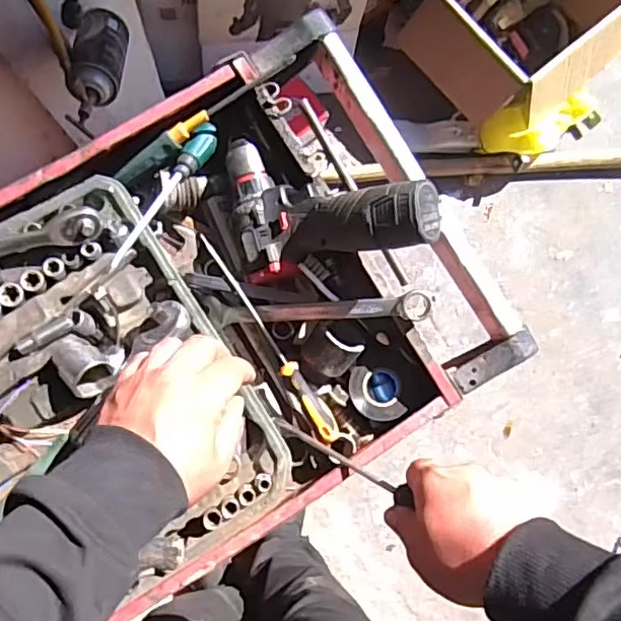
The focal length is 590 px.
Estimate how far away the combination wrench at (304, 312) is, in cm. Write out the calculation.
Opposite edges: (208, 312), (431, 307)
True span across the view ≈ 21.5 cm
Span in the image = sqrt((431 - 208)^2 + (312 - 307)^2) = 223 px
Distance from the camera = focal length * true span / span in the image = 590 * 21.5 / 223 = 56.9 cm
